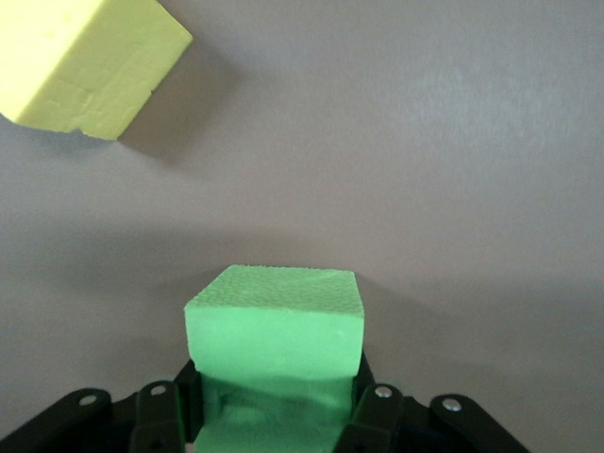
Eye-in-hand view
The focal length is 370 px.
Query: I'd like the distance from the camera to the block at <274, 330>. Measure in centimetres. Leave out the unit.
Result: 12
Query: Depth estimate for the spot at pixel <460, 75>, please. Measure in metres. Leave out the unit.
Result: 0.16
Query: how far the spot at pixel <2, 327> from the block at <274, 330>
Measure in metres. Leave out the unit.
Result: 0.17
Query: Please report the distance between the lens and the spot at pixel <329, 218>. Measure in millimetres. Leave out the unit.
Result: 175
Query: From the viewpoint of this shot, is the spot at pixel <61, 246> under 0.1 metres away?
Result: No.
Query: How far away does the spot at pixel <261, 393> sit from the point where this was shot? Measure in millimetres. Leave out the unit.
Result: 123
